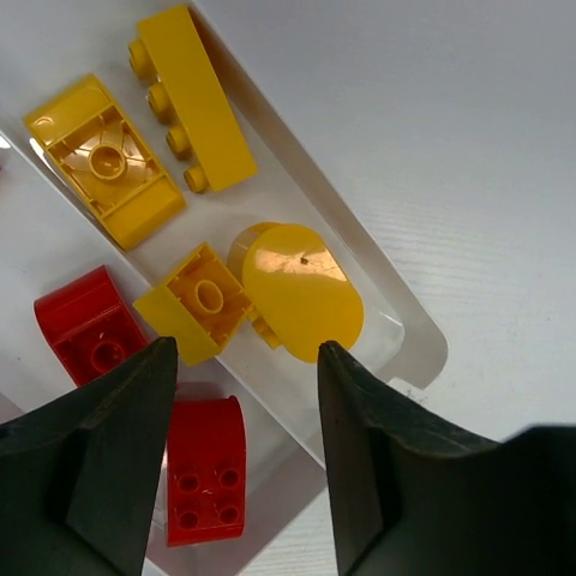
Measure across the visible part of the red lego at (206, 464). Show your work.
True size ~ 5.6 cm
Opposite edges: (206, 401), (206, 541)
Size in the image = 541 - 401 = 140 px
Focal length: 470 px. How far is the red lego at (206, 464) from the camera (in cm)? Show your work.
Depth = focal length * true size / size in the image = 470 * 5.6 / 140 = 18.8 cm
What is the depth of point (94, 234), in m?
0.19
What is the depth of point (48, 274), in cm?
19.1
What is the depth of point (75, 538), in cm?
7.0
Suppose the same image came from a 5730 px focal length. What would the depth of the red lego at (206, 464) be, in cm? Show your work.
Depth = focal length * true size / size in the image = 5730 * 5.6 / 140 = 229.2 cm
